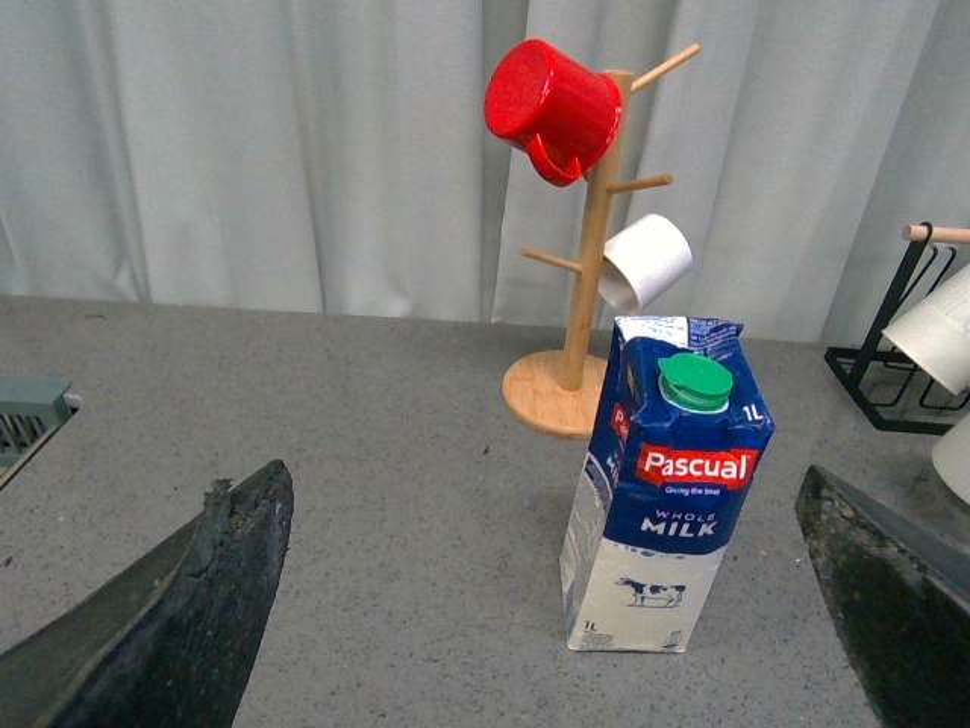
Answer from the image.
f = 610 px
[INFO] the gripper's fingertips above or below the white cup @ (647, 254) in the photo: below
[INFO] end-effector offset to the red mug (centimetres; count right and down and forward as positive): (3.8, -1.9, 34.2)
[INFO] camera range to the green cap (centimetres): 27.2
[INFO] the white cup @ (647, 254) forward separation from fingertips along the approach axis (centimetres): 41.1
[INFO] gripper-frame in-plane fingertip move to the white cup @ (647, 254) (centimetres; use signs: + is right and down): (12.9, 10.1)
